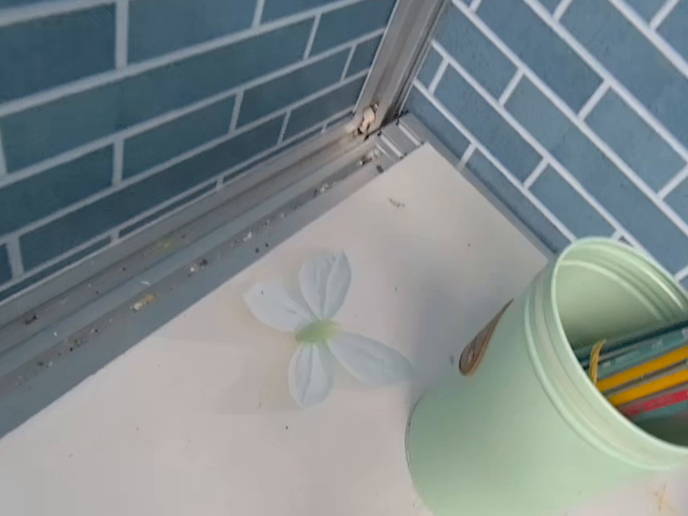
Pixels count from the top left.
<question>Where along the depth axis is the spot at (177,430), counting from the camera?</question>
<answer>That's 0.309 m.</answer>
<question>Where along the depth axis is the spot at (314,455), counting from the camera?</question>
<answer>That's 0.322 m.</answer>
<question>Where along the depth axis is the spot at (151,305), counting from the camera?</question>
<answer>That's 0.356 m.</answer>
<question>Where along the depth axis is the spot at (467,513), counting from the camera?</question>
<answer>That's 0.299 m.</answer>
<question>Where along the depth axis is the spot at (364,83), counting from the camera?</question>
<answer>That's 0.547 m.</answer>
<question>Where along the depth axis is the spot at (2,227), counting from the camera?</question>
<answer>That's 0.332 m.</answer>
